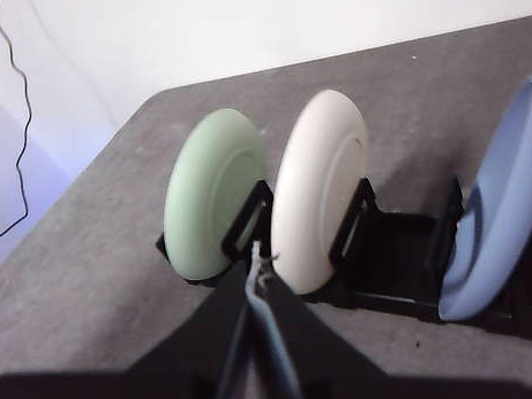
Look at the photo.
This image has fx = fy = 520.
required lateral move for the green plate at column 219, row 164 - Left.
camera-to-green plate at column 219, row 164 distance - 53.5 cm.
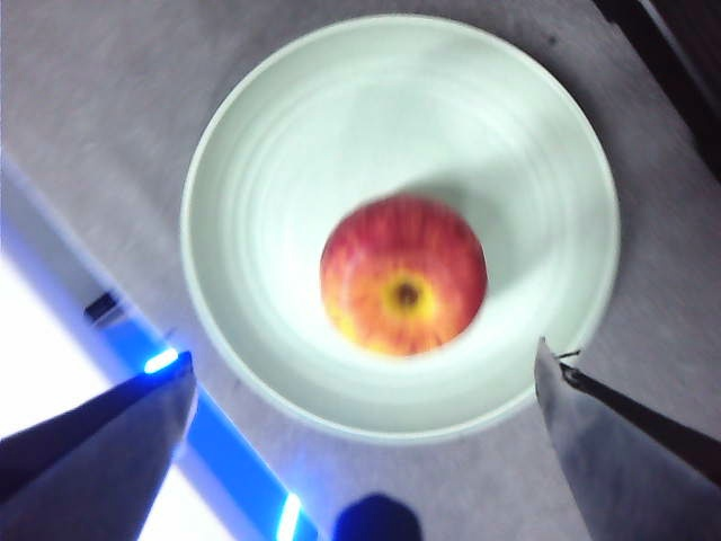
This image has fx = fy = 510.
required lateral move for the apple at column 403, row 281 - Right.
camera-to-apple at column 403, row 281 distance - 20.0 cm.
